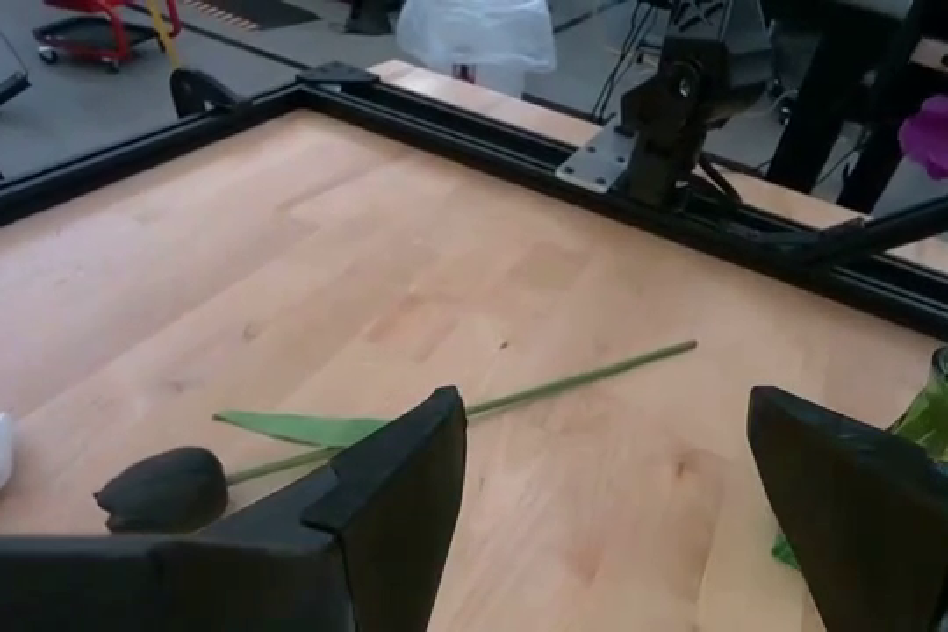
Seen from the camera, would moving leftward make the gripper's sideways miss of the dark tulip located at (162, 487) worse? No.
Within the frame, could more equal-width items be lined up side by side to the right of the dark tulip located at (162, 487) than to its left? Yes.
